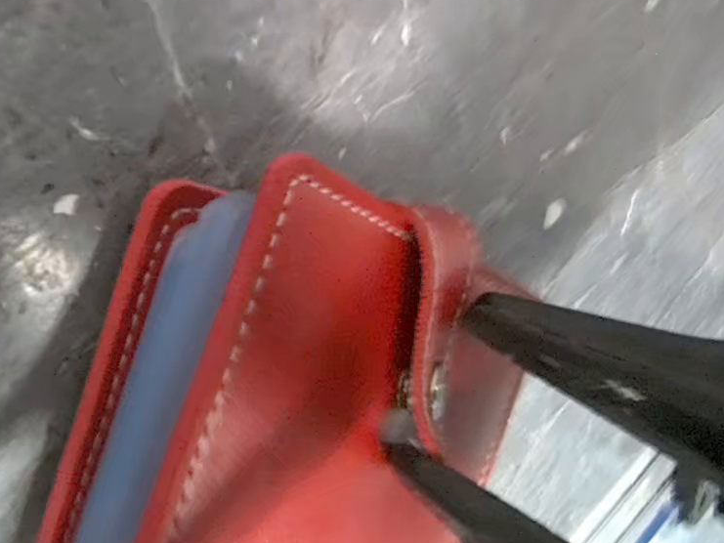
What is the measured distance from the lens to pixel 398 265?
4.51 inches

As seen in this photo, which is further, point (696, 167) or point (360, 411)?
point (696, 167)

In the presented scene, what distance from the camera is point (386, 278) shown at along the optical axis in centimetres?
11.3

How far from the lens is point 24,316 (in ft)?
0.276

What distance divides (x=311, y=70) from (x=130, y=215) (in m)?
0.038

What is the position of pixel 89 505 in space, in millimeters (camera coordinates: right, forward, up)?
(-40, 91, -32)

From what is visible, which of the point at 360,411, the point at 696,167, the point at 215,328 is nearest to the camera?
the point at 215,328

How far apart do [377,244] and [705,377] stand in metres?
0.052

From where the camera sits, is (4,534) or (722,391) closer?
(4,534)

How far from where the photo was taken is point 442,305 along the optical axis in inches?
4.82

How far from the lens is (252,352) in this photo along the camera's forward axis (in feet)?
0.303

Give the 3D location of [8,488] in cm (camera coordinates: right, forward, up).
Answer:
(-5.3, 9.2, -3.1)

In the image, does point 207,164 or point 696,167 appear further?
point 696,167

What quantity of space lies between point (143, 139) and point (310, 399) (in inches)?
1.79

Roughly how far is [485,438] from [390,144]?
0.215 feet

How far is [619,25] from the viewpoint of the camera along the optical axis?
0.179 meters

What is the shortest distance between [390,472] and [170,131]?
0.235 ft

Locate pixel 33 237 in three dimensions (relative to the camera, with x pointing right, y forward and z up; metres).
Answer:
(-0.044, 0.081, 0.004)

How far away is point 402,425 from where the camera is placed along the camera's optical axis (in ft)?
0.419

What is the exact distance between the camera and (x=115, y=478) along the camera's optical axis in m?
0.090

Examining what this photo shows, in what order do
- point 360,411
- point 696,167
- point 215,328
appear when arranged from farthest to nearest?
1. point 696,167
2. point 360,411
3. point 215,328

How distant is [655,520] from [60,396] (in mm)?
338

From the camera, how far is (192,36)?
89mm
